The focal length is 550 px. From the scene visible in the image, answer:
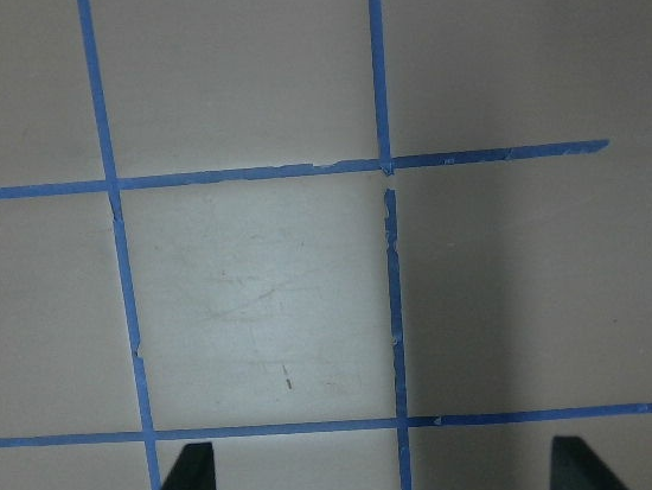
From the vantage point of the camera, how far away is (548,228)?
1.544 ft

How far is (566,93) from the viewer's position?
1.479 ft

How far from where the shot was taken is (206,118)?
471mm

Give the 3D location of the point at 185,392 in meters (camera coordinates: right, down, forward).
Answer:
(-0.132, 0.138, 0.516)

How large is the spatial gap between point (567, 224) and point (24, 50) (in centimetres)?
48.4

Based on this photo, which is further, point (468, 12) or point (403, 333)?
point (403, 333)

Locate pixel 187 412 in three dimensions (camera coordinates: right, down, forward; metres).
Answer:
(-0.130, 0.158, 0.519)

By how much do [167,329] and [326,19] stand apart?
304mm

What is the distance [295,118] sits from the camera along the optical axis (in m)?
0.466

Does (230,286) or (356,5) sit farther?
(230,286)

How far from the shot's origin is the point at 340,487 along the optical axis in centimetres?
52.4

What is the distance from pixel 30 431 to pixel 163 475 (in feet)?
0.441

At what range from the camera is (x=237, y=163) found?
0.476 metres

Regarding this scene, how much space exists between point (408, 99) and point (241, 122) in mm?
142

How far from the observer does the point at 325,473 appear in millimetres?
522

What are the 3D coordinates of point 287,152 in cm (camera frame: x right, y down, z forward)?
(-3.3, -7.9, 47.2)

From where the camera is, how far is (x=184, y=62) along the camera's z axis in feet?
1.522

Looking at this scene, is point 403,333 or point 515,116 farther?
point 403,333

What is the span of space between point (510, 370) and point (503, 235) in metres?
0.125

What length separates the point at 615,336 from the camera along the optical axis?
1.586 ft

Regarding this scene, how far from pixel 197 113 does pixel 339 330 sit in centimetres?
22.6
